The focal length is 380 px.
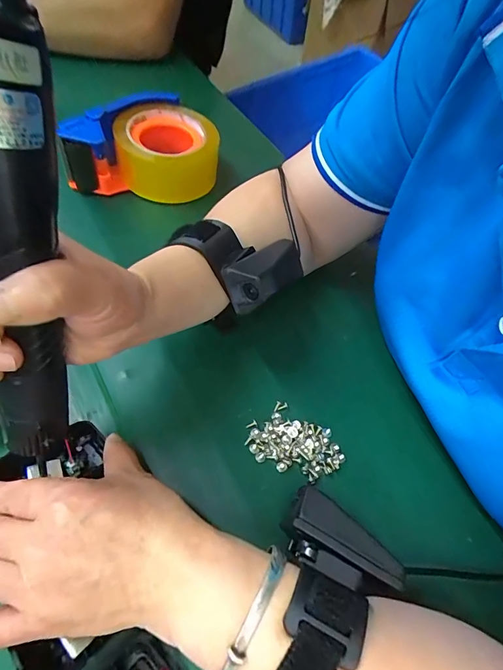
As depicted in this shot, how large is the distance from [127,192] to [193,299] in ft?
0.724

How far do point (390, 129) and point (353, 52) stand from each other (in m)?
1.059

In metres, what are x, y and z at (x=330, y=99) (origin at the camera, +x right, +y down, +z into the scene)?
(0.227, -0.680, 1.099)

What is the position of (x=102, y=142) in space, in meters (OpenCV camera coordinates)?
(-0.138, -0.178, 0.352)

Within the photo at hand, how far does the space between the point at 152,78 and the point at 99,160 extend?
1.204ft

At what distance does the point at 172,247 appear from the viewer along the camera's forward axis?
0.252m

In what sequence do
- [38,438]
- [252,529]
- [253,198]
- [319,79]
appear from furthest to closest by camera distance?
[319,79] → [253,198] → [252,529] → [38,438]

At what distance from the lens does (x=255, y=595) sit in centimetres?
17.6

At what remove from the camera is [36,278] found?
0.469 feet

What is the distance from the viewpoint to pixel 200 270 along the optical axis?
249 millimetres

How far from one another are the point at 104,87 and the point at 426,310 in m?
0.591

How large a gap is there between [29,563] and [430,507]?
0.249 metres

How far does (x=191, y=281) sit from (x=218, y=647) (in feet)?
0.624

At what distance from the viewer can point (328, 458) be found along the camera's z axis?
27.4 centimetres

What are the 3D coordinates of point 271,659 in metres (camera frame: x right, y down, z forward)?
(0.009, 0.139, 0.164)

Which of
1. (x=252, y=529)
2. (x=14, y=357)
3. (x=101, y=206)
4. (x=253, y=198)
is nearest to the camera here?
(x=14, y=357)

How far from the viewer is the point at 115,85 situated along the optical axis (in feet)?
1.914

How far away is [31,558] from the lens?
175mm

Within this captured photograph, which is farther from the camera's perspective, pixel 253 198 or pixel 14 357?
pixel 253 198

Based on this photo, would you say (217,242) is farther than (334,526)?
Yes

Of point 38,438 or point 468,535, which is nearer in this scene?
point 38,438

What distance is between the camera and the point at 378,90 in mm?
245

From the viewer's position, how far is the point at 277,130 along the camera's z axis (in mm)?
1012
